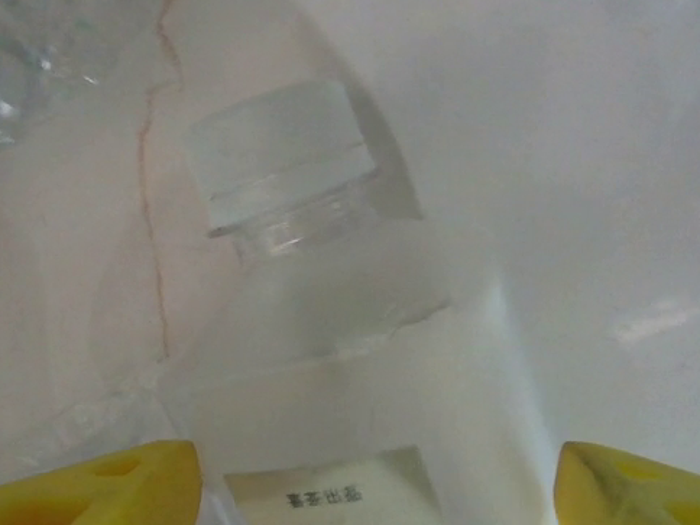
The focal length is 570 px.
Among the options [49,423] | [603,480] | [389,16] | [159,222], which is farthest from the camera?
[49,423]

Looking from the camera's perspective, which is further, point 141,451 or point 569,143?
point 569,143

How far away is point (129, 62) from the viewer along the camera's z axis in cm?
13.0

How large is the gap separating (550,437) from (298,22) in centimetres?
11.2

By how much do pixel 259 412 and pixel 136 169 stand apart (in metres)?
0.073

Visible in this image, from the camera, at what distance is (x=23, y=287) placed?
154mm

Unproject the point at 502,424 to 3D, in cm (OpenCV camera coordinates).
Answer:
(3.4, 3.6, 12.6)

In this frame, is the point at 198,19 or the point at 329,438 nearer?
the point at 329,438

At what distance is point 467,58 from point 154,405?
4.72 inches

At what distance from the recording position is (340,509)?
0.091m

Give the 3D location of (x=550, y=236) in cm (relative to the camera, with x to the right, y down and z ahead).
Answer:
(4.4, -0.6, 12.3)

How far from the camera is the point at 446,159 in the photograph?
123 millimetres

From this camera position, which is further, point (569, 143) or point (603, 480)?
point (569, 143)

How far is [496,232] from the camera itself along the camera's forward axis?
4.93 inches

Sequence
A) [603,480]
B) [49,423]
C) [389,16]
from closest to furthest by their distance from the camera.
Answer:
[603,480]
[389,16]
[49,423]

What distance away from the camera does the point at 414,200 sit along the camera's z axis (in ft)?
0.416

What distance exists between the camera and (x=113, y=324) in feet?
0.499

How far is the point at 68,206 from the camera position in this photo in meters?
0.144

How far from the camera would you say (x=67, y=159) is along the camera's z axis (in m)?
0.141

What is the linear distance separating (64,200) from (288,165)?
6.5 cm

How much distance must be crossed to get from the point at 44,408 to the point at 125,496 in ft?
0.368

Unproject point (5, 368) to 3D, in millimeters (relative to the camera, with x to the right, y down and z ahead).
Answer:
(-98, 30, 164)
